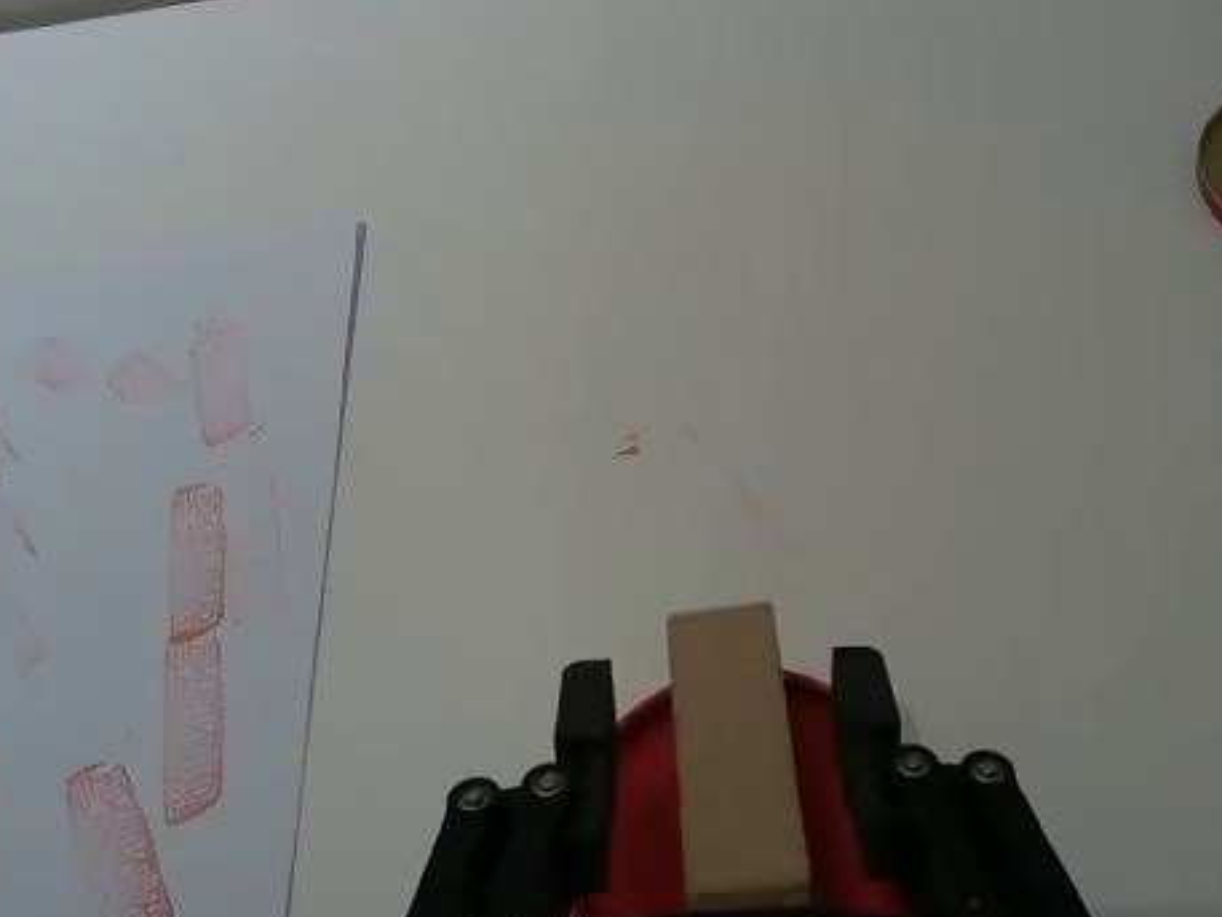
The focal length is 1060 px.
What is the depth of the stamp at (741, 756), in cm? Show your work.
True size ~ 1.7 cm
Edge pixels: (677, 762), (792, 753)
Size in pixels = sqrt((792 - 677)**2 + (762 - 753)**2) = 115 px
Depth = focal length * true size / size in pixels = 1060 * 1.7 / 115 = 15.7 cm
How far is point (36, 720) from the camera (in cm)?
22.9
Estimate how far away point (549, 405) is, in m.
0.26
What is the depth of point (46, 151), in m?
0.33
